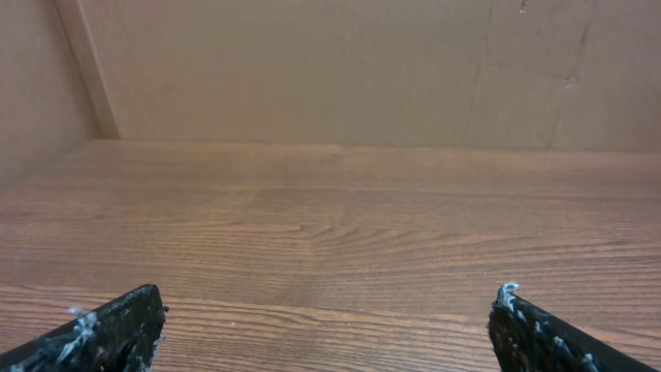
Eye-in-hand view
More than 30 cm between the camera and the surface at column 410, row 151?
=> Yes.
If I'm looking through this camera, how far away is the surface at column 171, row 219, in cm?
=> 42.8 cm.
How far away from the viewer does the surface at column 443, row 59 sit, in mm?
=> 540 mm.
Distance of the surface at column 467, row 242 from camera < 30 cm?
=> No.
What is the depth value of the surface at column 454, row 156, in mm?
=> 571 mm.
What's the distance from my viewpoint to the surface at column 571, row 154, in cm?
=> 56.9 cm.
